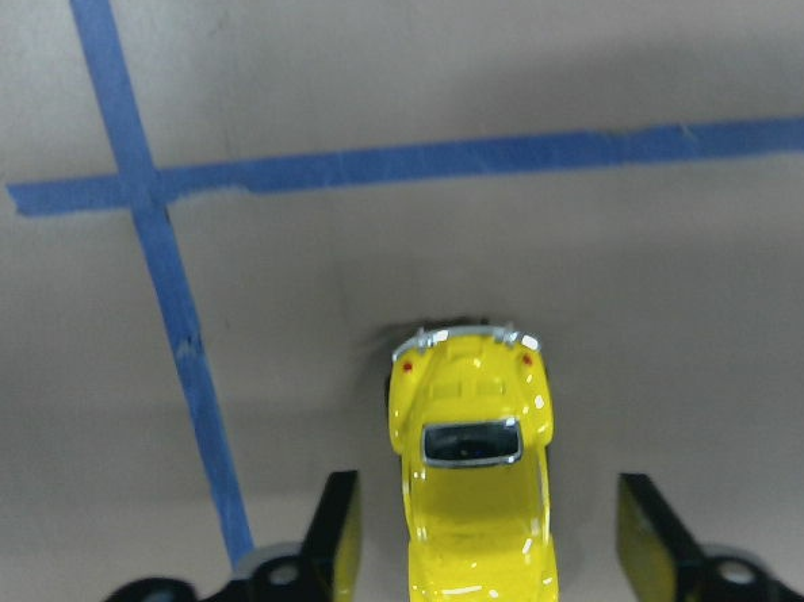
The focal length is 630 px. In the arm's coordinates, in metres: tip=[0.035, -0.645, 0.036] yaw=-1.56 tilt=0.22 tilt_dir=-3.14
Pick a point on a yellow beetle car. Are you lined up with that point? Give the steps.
Yellow beetle car: pixel (470, 415)
Where the gripper would land: (485, 501)
Offset right in the image ≈ -0.004 m
Offset up in the image ≈ 0.021 m
Image right, in the arm's axes = (cos(yaw), sin(yaw)) = (cos(-1.56), sin(-1.56)) = (0.011, -1.000)
Image up, in the arm's axes = (-sin(yaw), cos(yaw)) = (1.000, 0.011)
Move = offset right × image right + offset up × image up = -0.004 × (0.011, -1.000) + 0.021 × (1.000, 0.011) = (0.021, 0.004) m
Goal = tip + move = (0.035, -0.645) + (0.021, 0.004) = (0.056, -0.641) m
Distance to move = √(0.021² + 0.004²) = 0.021 m
Lined up (within 0.02 m)? 0.021 ≥ 0.02, so no
